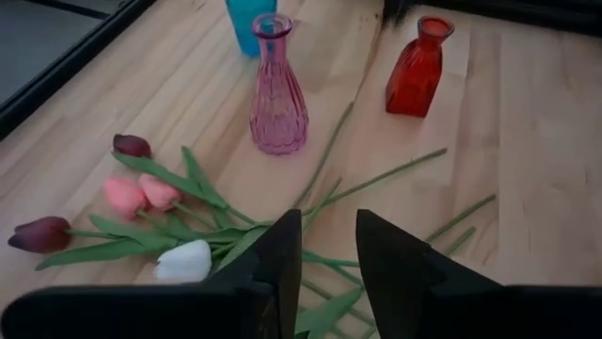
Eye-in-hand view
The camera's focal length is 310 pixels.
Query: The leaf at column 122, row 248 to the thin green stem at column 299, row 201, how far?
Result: approx. 18.0 cm
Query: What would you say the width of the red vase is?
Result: approx. 5.2 cm
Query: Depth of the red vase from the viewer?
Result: approx. 34.9 cm
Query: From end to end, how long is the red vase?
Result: approx. 11.2 cm
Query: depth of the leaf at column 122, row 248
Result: approx. 29.5 cm
